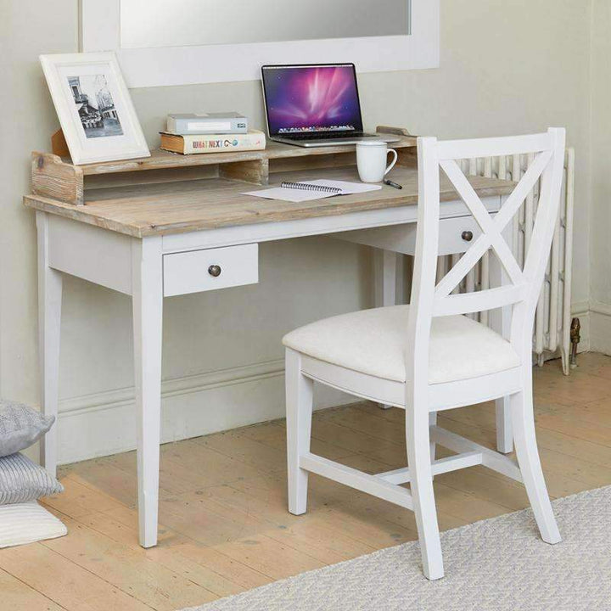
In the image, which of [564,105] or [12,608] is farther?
[564,105]

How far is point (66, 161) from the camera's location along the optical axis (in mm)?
4137

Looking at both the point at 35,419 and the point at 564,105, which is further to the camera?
the point at 564,105

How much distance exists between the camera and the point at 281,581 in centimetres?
355

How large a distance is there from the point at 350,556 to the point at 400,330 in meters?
0.48

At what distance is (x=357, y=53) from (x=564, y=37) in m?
1.03

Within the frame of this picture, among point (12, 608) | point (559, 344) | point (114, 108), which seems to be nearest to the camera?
point (12, 608)

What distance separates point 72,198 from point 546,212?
102 cm

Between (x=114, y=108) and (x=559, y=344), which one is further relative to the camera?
(x=559, y=344)

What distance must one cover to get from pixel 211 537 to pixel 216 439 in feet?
3.21

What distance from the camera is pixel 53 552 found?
12.4 ft

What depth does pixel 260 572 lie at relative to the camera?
3640 mm

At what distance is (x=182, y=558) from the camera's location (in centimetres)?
375

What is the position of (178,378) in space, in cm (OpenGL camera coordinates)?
(-34, -19, -482)

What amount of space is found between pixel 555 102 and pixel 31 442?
244 cm

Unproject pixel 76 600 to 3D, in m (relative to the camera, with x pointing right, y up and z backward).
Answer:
(-0.43, -0.56, -3.47)

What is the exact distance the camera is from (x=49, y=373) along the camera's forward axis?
4.24 m

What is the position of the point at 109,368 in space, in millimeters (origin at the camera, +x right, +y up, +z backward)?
(-496, -160, -4607)

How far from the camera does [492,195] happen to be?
4.37 m

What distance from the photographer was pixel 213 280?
148 inches

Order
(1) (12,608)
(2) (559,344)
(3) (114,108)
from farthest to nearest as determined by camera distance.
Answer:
(2) (559,344) → (3) (114,108) → (1) (12,608)

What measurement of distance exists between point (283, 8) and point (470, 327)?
126cm

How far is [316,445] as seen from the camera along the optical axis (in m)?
4.84
